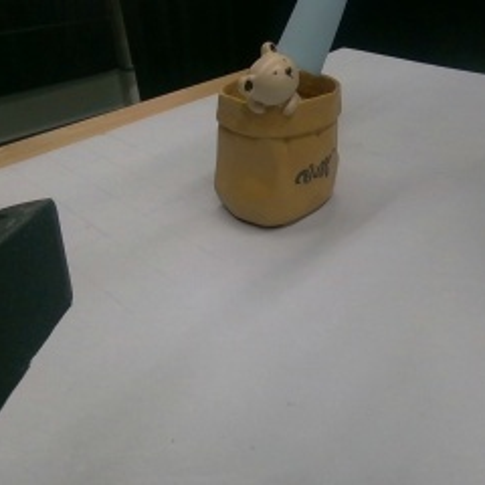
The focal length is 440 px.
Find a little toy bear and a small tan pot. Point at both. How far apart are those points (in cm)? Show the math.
Little toy bear: at (269, 83), depth ≈ 22.4 cm
Small tan pot: at (279, 158), depth ≈ 25.4 cm
Offset across the image ≈ 3.3 cm
Depth offset = 25.4 - 22.4 = 3.0 cm
Total distance = √(offset across the image² + depth offset²) = √(3.3² + 3.0²) = 4.5 cm
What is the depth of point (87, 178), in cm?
34.5
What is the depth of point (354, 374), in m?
0.19
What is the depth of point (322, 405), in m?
0.18
